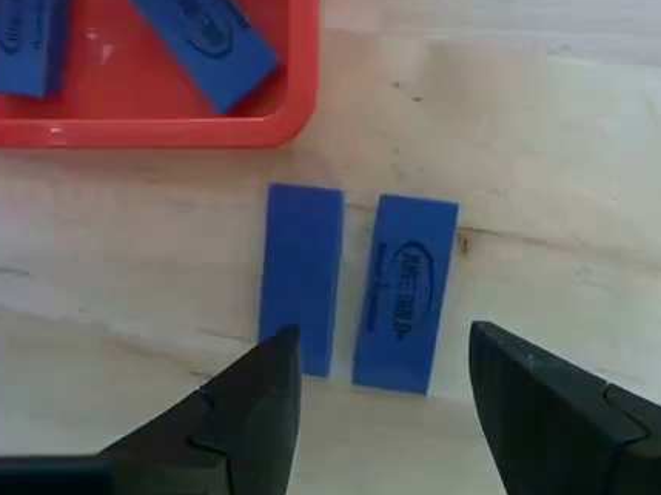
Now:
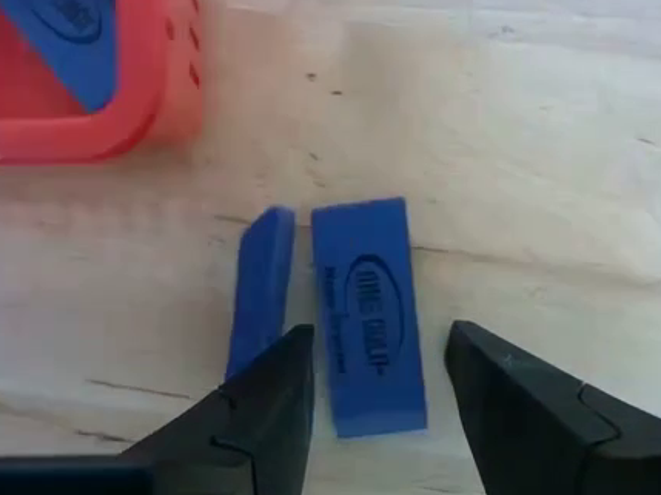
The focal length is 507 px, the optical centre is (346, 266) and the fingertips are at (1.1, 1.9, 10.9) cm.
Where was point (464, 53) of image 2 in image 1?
[526, 67]
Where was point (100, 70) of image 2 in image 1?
[230, 79]
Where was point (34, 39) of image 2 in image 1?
[178, 53]
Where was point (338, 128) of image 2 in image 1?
[416, 129]
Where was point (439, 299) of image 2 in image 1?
[491, 272]
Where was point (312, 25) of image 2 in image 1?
[398, 43]
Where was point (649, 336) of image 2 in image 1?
out of view
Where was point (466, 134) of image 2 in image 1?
[524, 137]
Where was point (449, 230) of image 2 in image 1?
[506, 217]
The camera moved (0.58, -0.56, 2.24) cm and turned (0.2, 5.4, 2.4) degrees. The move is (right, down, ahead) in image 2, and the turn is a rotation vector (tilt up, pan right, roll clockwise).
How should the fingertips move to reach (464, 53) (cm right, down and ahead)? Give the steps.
Match in image 1: (526, 67)
Lens distortion: small
With the camera's turn undone = (526, 67) rotated by (-0.2, -5.4, -2.4) degrees = (465, 68)
Disparity in y = 68 − 53 = 15 px
Pixels from centre = 68 − 266 = -198 px
Depth = (focal length × move down − pixels from centre × move ahead) ÷ disparity = (507 × (-0.56) − (-198) × 2.24) ÷ 15 = (-283.92 − (-443.52)) ÷ 15 = 159.6 ÷ 15 = 10.6 cm
Right of the camera = (x − centre x) × depth ÷ focal length = (464 − 346) × 10.6 ÷ 507 = 2.5 cm
Down from the camera = (y − centre y) × depth ÷ focal length = (53 − 266) × 10.6 ÷ 507 = -4.5 cm
Offset = (right, down, depth) − fingertips = (2.5, -4.5, 10.6) − (1.1, 1.9, 10.9) = (1.4, -6.4, -0.3) cm
Between the fingers? no
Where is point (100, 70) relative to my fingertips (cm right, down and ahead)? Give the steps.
Match in image 1: (230, 79)
Lens distortion: small
With the camera's turn undone = (230, 79) rotated by (-0.2, -5.4, -2.4) degrees = (171, 82)
Disparity in x = 171 − 100 = 71 px
Pixels from centre = 171 − 346 = -175 px
Depth = (focal length × move right − pixels from centre × move ahead) ÷ disparity = (507 × 0.58 − (-175) × 2.24) ÷ 71 = (294.06 − (-392)) ÷ 71 = 686.06 ÷ 71 = 9.7 cm
Right of the camera = (x − centre x) × depth ÷ focal length = (100 − 346) × 9.7 ÷ 507 = -4.7 cm
Down from the camera = (y − centre y) × depth ÷ focal length = (70 − 266) × 9.7 ÷ 507 = -3.7 cm
Offset = (right, down, depth) − fingertips = (-4.7, -3.7, 9.7) − (1.1, 1.9, 10.9) = (-5.8, -5.6, -1.2) cm
Between the fingers? no
